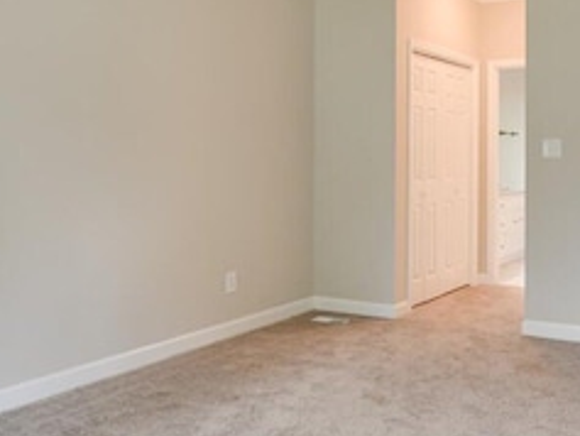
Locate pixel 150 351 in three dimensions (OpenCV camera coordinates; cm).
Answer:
(-72, 70, 440)

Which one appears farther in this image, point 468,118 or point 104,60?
point 468,118

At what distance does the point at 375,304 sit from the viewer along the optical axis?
5.31m

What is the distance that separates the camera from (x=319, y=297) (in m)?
5.61

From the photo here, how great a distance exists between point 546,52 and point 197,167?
2.26 metres

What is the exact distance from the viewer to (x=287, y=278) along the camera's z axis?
17.7ft

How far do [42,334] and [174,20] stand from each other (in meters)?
1.79

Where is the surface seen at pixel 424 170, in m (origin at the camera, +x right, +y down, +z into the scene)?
(1.01, -0.36, 5.51)

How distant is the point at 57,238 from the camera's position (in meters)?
3.91

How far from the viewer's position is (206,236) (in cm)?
471

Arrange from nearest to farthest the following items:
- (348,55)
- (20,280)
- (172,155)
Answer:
(20,280) < (172,155) < (348,55)

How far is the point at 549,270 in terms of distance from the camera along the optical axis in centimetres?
452

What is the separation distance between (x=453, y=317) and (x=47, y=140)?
2.87m

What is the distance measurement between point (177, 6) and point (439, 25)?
7.05 feet

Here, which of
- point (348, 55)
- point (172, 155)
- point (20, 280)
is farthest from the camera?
point (348, 55)

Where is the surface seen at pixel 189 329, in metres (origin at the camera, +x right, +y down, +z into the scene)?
(-0.55, 0.62, 4.65)

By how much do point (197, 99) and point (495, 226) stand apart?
3.05 meters

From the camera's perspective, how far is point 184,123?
450cm

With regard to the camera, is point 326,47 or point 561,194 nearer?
point 561,194

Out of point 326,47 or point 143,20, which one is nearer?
point 143,20

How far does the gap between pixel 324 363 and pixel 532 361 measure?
1.14m

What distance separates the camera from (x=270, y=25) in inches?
199

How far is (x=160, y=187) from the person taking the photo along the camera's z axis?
14.4 feet
